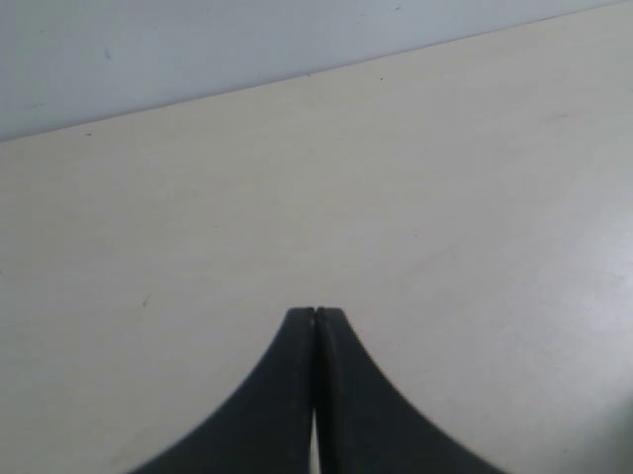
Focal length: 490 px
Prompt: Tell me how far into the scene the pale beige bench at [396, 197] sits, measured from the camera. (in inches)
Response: 12.6 in from the camera.

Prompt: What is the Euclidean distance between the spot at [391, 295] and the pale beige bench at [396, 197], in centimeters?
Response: I'd say 8.2 cm.

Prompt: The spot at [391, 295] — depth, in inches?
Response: Estimated at 10.1 in.

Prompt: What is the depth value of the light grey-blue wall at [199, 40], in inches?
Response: Estimated at 14.9 in.

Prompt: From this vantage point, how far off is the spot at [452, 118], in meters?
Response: Depth: 0.397 m.

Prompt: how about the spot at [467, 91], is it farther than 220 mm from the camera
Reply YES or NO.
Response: YES

